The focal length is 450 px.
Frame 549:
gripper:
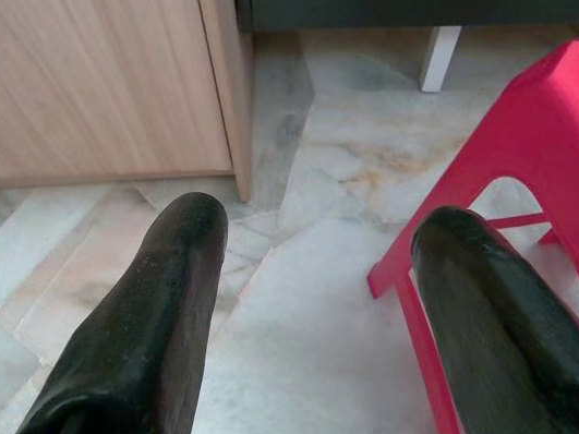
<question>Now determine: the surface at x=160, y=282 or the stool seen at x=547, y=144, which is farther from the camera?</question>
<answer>The stool seen at x=547, y=144</answer>
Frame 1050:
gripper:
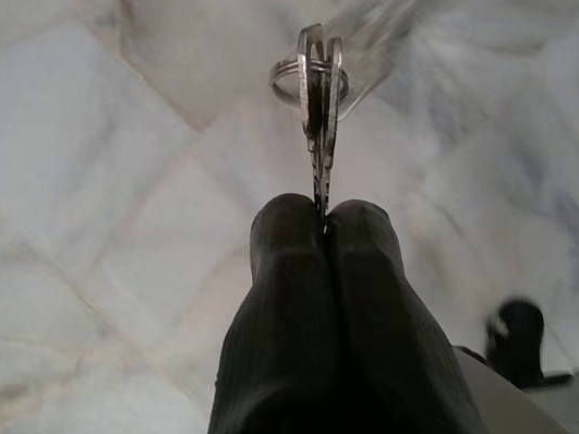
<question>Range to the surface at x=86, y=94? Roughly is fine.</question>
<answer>About 0.65m</answer>
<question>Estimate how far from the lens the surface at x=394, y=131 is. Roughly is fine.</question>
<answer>About 0.66m</answer>
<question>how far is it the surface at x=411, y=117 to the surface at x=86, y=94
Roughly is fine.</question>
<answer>About 0.49m</answer>
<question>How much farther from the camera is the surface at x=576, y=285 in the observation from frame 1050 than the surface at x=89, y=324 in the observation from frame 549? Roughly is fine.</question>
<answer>0.60m</answer>
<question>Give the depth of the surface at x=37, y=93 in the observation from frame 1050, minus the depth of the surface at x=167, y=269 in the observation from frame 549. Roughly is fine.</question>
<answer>0.58m</answer>
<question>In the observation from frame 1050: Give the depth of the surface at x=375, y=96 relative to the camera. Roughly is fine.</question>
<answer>About 0.66m</answer>
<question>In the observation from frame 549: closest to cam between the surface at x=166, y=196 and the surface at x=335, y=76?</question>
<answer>The surface at x=166, y=196</answer>
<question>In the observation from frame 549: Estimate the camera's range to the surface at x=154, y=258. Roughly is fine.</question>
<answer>About 0.07m</answer>
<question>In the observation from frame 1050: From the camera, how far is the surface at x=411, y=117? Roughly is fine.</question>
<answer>About 0.67m</answer>
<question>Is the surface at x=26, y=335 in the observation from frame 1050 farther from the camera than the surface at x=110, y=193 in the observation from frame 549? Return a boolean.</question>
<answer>False</answer>
